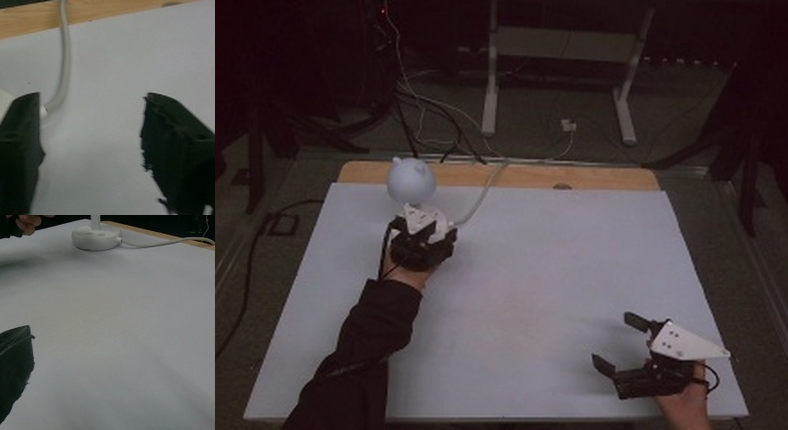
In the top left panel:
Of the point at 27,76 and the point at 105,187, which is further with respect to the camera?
the point at 27,76

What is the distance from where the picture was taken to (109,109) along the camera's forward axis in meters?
0.238

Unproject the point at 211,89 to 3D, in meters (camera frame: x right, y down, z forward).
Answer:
(0.096, -0.017, 0.274)

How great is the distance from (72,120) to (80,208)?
7.3 centimetres

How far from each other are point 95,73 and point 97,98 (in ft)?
0.109

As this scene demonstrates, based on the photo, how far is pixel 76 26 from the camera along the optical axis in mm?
315

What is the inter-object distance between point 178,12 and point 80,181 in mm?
266

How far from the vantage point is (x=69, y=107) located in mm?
234

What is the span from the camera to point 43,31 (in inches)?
11.79

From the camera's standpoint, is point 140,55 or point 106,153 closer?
point 106,153

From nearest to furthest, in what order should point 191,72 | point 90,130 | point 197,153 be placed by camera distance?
point 197,153 → point 90,130 → point 191,72

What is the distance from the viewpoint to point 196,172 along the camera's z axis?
0.263 feet

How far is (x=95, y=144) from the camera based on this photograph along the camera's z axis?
0.700 feet

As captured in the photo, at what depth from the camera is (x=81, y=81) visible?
0.840 ft

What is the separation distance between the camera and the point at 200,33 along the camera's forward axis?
0.335m

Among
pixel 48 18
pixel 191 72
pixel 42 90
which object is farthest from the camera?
pixel 48 18

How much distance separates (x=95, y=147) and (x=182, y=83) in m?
0.114

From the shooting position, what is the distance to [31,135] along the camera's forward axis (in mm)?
85

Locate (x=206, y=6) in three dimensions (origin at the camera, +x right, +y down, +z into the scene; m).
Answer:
(0.127, -0.131, 0.380)

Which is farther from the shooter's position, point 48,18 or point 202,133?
point 48,18

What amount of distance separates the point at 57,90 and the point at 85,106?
0.030 meters

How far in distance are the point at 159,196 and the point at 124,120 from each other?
0.067 m

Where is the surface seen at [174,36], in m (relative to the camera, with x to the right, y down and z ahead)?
(0.075, -0.081, 0.326)
